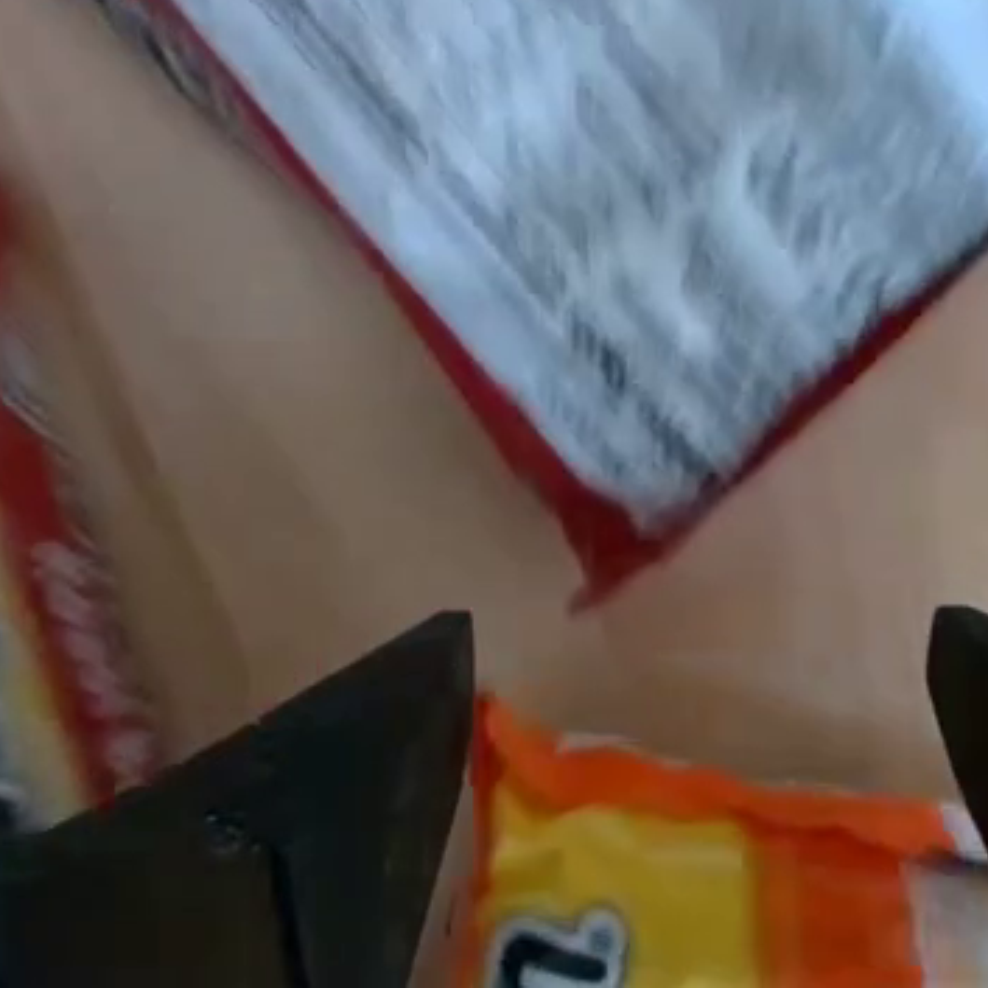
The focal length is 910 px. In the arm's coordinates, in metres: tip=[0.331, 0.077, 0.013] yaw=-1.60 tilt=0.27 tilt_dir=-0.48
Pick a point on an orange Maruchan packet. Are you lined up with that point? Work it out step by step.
Orange Maruchan packet: at (673, 877)
Spot straight below the gripper: (667, 601)
Offset right in the picture ≈ -0.004 m
Offset up in the picture ≈ -0.025 m
Picture right, in the arm's axes = (cos(yaw), sin(yaw)) = (cos(-1.60), sin(-1.60)) = (-0.029, -1.000)
Picture up, in the arm's axes = (-sin(yaw), cos(yaw)) = (1.000, -0.029)
Move = offset right × picture right + offset up × picture up = -0.004 × (-0.029, -1.000) + (-0.025) × (1.000, -0.029) = (-0.025, 0.005) m
Goal = tip + move = (0.331, 0.077) + (-0.025, 0.005) = (0.306, 0.082) m
Distance to move = √((-0.025)² + 0.005²) = 0.025 m
Lined up (within 0.02 m)? 0.025 ≥ 0.02, so no
